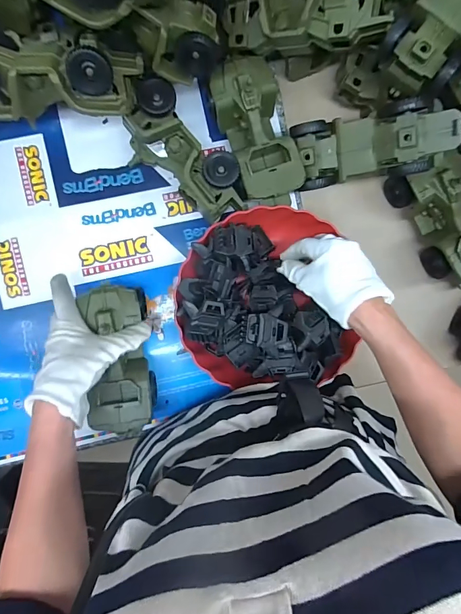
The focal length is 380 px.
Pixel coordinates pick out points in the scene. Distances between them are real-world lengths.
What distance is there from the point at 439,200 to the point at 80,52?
17.50 inches

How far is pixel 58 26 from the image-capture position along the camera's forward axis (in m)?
0.443

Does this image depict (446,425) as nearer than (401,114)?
Yes

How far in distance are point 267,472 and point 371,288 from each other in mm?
218

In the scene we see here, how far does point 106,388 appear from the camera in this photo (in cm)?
46.8

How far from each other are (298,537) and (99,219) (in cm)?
45.1

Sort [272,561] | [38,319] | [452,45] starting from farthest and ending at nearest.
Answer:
[38,319]
[452,45]
[272,561]

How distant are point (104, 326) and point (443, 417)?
36.0 centimetres

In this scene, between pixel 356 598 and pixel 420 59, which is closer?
pixel 356 598

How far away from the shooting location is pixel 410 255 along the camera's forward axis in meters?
0.553

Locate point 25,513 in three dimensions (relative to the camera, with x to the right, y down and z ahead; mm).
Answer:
(-183, 184, 336)

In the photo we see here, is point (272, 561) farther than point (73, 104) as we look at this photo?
No

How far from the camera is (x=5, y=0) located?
1.390 feet

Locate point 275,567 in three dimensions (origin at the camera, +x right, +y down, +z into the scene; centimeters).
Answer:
(2.3, 12.9, 18.7)

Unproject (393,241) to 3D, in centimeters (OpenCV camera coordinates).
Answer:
(24.2, -9.7, 55.9)

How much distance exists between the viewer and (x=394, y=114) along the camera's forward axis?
0.421m

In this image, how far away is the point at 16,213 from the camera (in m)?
0.507

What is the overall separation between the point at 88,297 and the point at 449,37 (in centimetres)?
48.0

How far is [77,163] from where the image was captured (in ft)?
1.687

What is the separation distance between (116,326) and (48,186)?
22.4 centimetres

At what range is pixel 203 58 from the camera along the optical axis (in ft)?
1.298

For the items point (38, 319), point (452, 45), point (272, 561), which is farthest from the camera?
point (38, 319)

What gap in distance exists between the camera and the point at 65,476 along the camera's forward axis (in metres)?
0.362
